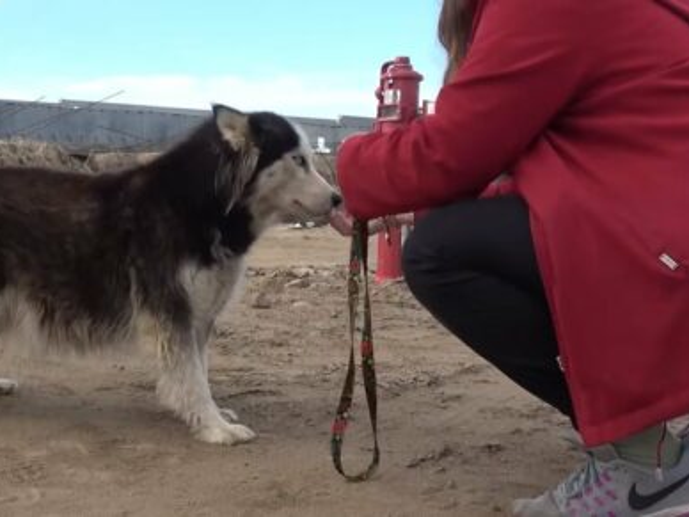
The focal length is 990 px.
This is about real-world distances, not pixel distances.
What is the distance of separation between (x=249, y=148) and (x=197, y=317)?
0.69 meters

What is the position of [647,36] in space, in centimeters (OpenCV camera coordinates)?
(68, -50, 218)

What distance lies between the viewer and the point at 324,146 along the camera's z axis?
12.3 metres

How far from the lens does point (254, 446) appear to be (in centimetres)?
362

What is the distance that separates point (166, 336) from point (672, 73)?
2.29 meters

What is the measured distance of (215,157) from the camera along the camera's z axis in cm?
387

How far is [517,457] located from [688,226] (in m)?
1.49

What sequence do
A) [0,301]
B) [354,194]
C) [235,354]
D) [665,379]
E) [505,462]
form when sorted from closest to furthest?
1. [665,379]
2. [354,194]
3. [505,462]
4. [0,301]
5. [235,354]

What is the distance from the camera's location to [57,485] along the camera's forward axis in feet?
10.2

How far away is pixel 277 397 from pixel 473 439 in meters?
1.09

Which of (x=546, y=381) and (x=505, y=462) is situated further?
(x=505, y=462)

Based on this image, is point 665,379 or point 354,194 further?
point 354,194

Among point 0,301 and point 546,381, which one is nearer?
point 546,381

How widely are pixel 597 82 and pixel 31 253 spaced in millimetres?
2465

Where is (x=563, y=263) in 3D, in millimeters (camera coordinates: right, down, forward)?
(491, 12, 2184)

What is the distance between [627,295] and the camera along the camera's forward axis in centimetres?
213

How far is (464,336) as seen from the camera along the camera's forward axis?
8.68ft

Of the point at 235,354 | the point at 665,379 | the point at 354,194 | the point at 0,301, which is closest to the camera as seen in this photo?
the point at 665,379

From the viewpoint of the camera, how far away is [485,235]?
243 cm

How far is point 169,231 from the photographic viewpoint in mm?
3803

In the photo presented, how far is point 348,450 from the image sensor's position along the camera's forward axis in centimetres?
348

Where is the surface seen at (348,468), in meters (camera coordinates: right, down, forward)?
(0.02, 0.69, 3.24)

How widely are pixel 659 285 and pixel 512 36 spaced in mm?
638
